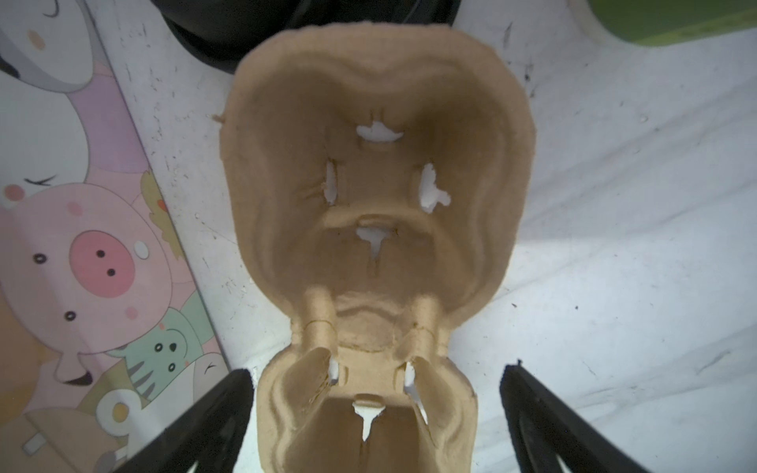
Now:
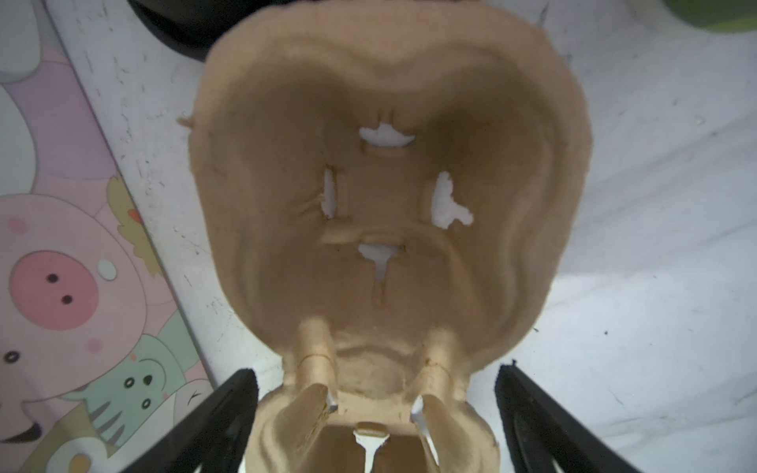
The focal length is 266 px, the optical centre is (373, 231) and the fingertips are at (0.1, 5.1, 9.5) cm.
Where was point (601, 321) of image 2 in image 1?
[572, 296]
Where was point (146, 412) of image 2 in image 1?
[171, 374]
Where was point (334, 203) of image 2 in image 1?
[335, 191]
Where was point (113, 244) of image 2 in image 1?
[146, 228]
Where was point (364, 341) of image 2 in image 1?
[360, 303]
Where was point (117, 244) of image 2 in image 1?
[149, 228]
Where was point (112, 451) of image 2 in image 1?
[145, 403]
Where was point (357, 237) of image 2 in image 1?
[355, 221]
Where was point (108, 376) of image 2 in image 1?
[142, 339]
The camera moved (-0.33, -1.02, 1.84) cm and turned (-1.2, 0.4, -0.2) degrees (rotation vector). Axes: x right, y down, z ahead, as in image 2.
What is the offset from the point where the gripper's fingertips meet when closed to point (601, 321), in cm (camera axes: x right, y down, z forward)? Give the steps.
In image 1: (572, 296)
Lens distortion: small
With the camera's turn undone = (572, 296) rotated by (1.2, -0.4, 0.2) degrees = (568, 290)
Disparity in x = 568 - 601 = -33 px
Pixels from centre = 568 - 373 = 195 px
Depth = (focal length * move right - pixels from centre * move ahead) / disparity = (266 * (-0.33) - 195 * 1.84) / (-33) = (-87.78 - 358.8) / (-33) = -446.58 / (-33) = 13.5 cm
Right of the camera: about 11.6 cm
Down from the camera: about 4.3 cm
Offset = (right, down, depth) - fingertips = (11.6, 4.3, 13.5) - (0.1, 5.1, 9.5) = (11.5, -0.8, 4.0) cm
Between the fingers? no
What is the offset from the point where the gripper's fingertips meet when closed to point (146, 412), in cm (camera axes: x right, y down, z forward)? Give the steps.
In image 1: (171, 374)
Lens distortion: small
With the camera's turn undone = (171, 374) rotated by (1.2, -0.4, 0.2) degrees = (170, 367)
Disparity in y = 367 - 412 = -45 px
Pixels from centre = 367 - 231 = 136 px
Depth = (focal length * move down - pixels from centre * move ahead) / disparity = (266 * (-1.02) - 136 * 1.84) / (-45) = (-271.32 - 250.24) / (-45) = -521.56 / (-45) = 11.6 cm
Right of the camera: about -10.0 cm
Down from the camera: about 7.4 cm
Offset = (right, down, depth) - fingertips = (-10.0, 7.4, 11.6) - (0.1, 5.1, 9.5) = (-10.1, 2.3, 2.1) cm
Between the fingers? no
